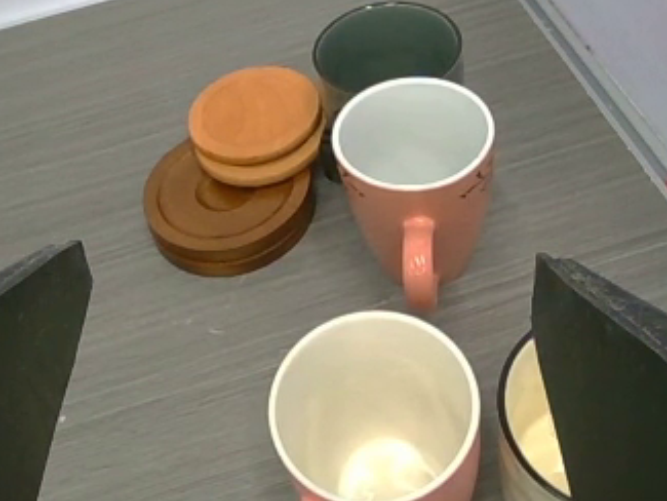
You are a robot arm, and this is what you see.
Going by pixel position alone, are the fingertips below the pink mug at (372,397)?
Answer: no
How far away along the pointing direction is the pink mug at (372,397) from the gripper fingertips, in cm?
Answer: 7.4 cm
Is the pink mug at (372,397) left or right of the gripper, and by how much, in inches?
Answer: right by 1.0 in
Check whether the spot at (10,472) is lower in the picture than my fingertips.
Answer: yes
